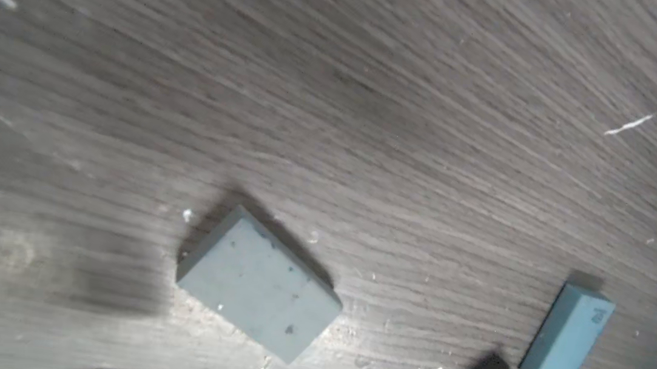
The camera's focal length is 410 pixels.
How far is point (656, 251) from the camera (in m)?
0.187
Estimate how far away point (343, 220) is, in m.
0.125
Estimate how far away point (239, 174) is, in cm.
11.0
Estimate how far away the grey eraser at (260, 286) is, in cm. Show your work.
True span ≈ 2.5 cm
Endpoints: (228, 321), (292, 252)
Span in pixels = √((292 − 228)² + (321 − 252)²) = 94 px
Depth = focal length × true span ÷ span in pixels = 410 × 2.5 ÷ 94 = 10.9 cm
